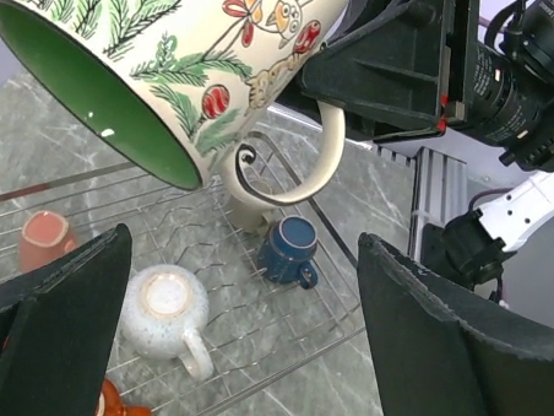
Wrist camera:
In the approach direction, what's the distance between the fingertips and the orange-red mug at column 112, row 415? Tell me briefly.
About 0.034 m, forward only.
How far from the tips of my gripper is the white mug at column 163, row 319? Answer in a sentence.
I estimate 0.362 m.
How far past the fingertips, in the pointing direction, is the cream mug at column 167, row 15? Tell me briefly.
Approx. 0.052 m.
How much do the fingers need to go left or right to get in line with the cream mug at column 167, row 15? Reply in plain English.
Roughly 0.024 m left for the cream mug at column 167, row 15.
Is the orange-red mug at column 112, row 415 found on the right side of the jaws from the camera's view? Return a boolean.
False
